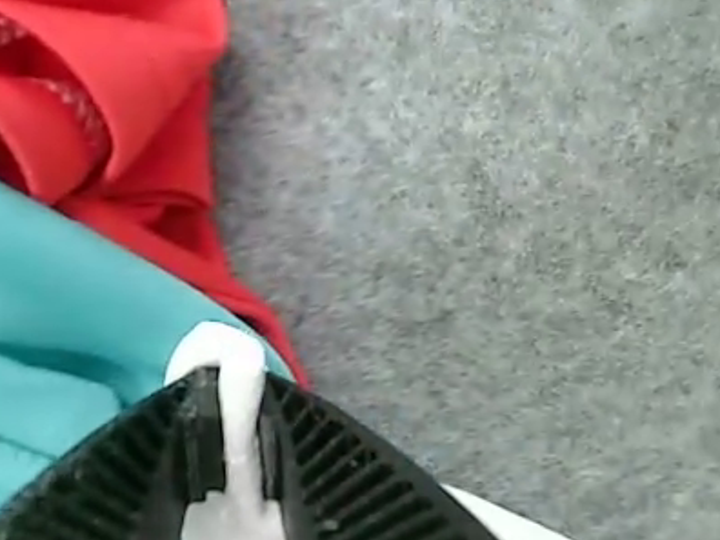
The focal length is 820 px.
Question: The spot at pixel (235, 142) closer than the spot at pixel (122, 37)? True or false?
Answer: False.

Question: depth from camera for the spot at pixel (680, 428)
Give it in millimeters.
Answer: 163

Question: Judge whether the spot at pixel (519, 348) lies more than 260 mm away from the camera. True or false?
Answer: False.

